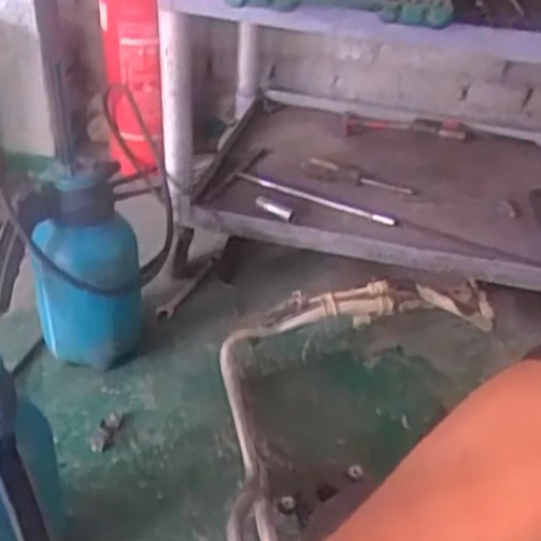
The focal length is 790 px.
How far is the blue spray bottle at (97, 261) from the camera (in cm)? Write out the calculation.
Endpoints: (81, 168), (96, 369)
Actual size ~ 26.0 cm
Apparent size = sqrt((96 - 81)**2 + (369 - 168)**2) = 202 px
Depth = focal length * actual size / apparent size = 790 * 26.0 / 202 = 101.7 cm
